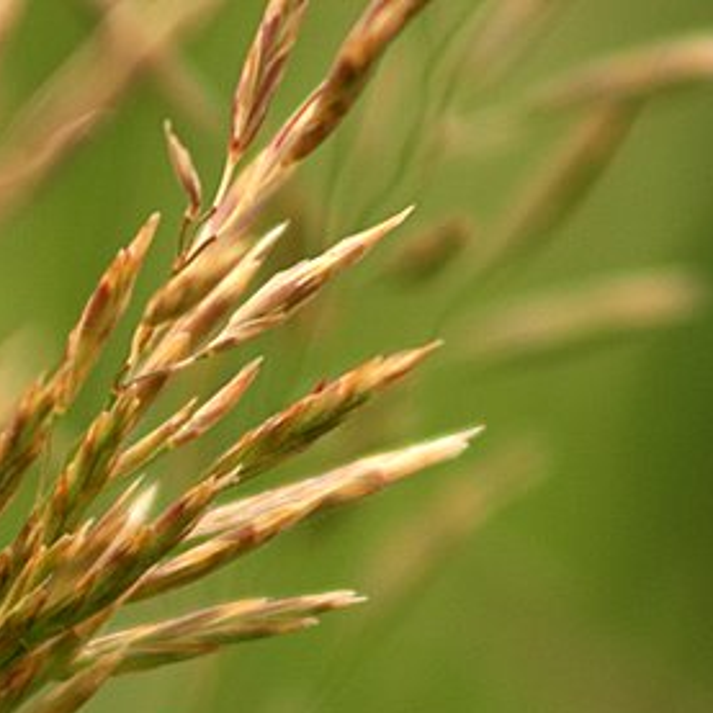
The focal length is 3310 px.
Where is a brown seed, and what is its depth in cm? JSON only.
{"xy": [289, 510], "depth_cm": 20.6}
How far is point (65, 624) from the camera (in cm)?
19.9
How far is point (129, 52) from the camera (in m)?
0.286
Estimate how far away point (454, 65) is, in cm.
28.5
